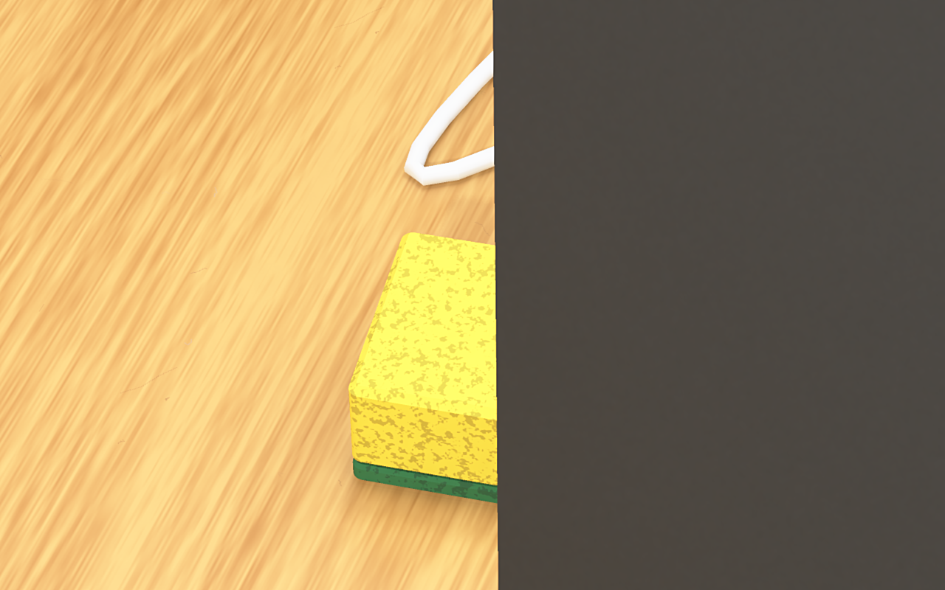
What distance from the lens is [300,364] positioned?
2.951 feet

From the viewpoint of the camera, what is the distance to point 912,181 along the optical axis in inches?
18.74

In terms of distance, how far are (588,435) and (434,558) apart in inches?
10.07

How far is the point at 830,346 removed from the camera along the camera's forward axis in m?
0.52

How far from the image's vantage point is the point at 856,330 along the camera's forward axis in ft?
1.67

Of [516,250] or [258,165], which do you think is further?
[258,165]

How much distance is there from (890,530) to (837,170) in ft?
0.21

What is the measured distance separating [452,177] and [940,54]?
49.3 centimetres

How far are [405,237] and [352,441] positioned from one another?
0.06 metres

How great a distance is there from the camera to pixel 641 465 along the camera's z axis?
1.934 feet

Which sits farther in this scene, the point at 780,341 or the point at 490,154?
the point at 490,154

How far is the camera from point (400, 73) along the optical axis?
97.9 centimetres

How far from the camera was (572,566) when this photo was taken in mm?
633

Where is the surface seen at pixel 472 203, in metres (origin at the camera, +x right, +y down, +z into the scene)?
(0.000, -0.025, 0.941)

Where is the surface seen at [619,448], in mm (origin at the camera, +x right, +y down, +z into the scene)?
(26, 27, 594)

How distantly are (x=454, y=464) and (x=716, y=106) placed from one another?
35.4cm

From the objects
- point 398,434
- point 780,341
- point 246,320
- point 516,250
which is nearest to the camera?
point 780,341

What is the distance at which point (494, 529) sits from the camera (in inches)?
33.82

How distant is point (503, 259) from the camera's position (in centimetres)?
59.9

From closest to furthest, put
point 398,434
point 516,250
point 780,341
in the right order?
point 780,341 < point 516,250 < point 398,434

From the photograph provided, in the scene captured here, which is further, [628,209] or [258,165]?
[258,165]

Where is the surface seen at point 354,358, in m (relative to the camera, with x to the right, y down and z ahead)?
(-0.031, 0.017, 0.901)

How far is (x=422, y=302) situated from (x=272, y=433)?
0.178 ft
